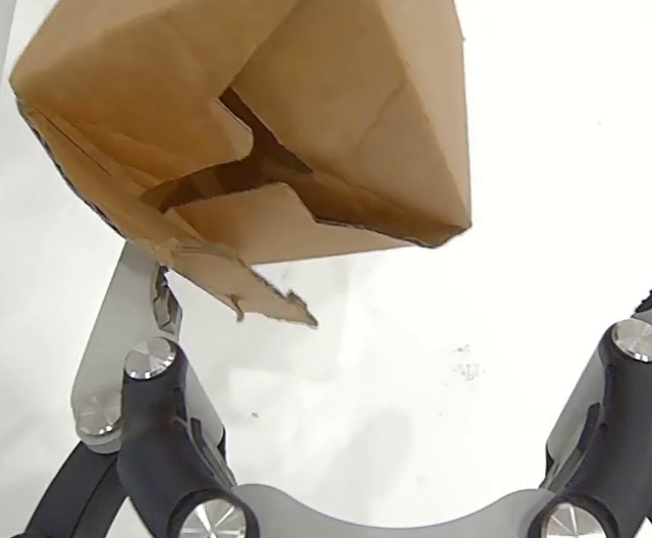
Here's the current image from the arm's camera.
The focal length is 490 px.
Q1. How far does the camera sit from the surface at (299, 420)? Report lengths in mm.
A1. 308 mm

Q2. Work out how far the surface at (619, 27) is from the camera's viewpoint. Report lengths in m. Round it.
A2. 0.45 m

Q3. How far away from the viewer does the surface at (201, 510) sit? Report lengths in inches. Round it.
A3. 3 in

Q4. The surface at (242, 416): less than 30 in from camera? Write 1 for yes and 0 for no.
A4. 1

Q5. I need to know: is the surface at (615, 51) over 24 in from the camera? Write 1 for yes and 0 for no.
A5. 0

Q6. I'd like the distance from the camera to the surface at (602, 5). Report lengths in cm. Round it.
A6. 45 cm

